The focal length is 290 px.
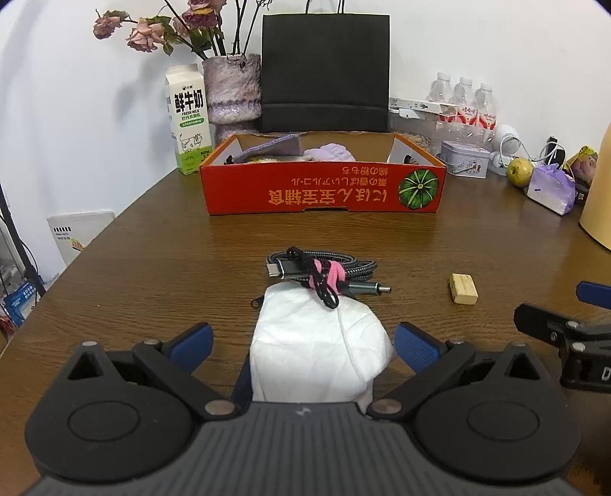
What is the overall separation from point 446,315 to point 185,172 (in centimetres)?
53.7

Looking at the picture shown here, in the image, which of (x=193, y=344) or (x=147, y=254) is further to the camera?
(x=147, y=254)

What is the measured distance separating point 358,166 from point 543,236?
1.048 ft

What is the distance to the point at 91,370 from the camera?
0.07 metres

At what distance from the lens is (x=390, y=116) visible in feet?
1.71

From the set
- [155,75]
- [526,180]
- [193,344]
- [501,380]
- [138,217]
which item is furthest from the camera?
[155,75]

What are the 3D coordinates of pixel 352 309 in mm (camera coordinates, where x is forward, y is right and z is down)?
(158, 27, 31)

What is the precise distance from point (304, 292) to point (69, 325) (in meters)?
0.24

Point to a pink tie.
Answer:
[324,272]

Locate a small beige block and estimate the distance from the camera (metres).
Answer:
(463,288), 0.227 metres

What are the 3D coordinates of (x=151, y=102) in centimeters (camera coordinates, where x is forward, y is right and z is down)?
(60.1, -40.8, -40.5)

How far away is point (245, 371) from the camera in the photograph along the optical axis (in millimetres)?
182

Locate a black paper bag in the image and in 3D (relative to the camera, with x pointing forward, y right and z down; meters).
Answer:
[324,72], at (0.472, 0.039, -0.353)

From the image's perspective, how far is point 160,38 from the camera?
0.36m

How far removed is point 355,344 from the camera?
5.43 inches

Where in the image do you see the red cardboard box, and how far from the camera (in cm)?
(324, 190), 35.6 cm

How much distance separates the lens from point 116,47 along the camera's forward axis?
0.50 meters

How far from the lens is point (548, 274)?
0.26 meters

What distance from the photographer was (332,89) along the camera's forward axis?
49.0 centimetres

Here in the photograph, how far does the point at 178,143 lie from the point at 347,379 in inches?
21.43

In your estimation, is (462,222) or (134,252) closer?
(134,252)

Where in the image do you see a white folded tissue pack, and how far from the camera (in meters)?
(317,343), 0.137 meters

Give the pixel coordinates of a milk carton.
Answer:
[189, 118]
